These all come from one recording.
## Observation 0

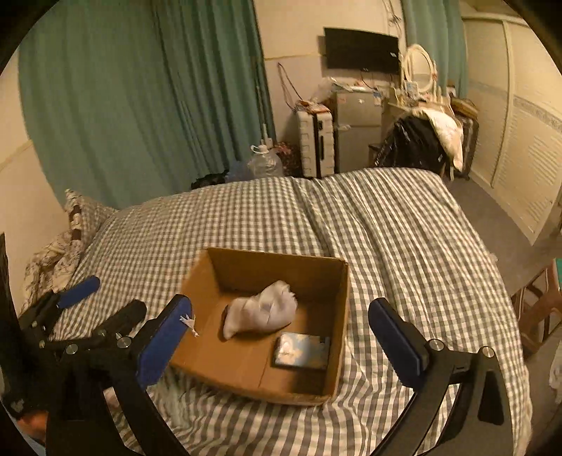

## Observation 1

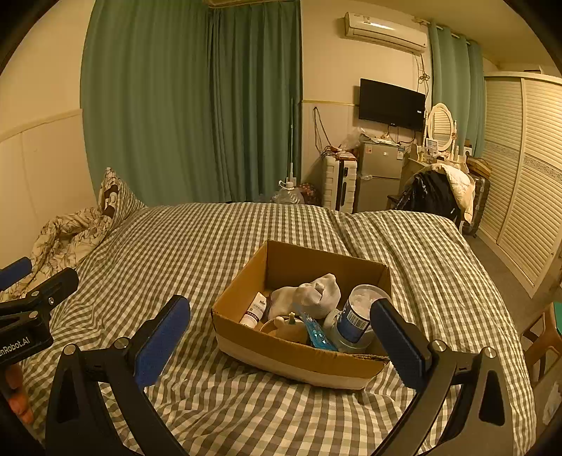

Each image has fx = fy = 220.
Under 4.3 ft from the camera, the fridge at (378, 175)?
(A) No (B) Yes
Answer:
A
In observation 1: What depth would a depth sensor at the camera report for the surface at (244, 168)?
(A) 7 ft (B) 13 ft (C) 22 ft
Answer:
A
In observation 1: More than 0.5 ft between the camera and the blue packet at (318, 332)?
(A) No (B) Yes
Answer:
B
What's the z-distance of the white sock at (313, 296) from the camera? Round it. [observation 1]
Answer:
1 ft
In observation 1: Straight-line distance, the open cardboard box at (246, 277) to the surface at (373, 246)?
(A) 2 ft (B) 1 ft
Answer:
B
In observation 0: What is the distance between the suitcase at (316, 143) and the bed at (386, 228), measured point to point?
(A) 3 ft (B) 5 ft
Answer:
B
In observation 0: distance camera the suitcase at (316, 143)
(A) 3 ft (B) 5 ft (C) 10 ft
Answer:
B
